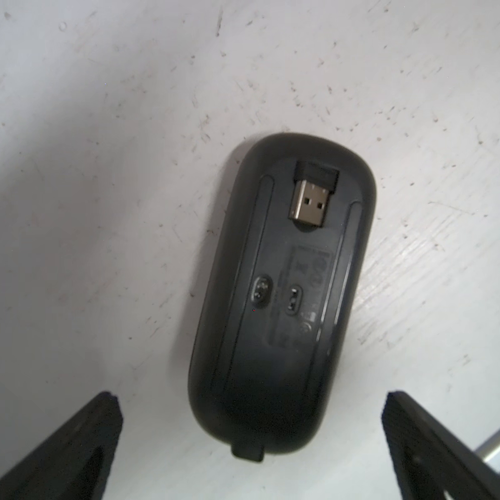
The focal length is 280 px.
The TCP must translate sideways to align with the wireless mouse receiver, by 17 mm to the right.
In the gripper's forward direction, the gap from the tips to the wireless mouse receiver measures 30 mm.
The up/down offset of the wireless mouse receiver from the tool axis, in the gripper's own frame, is 55 mm up.
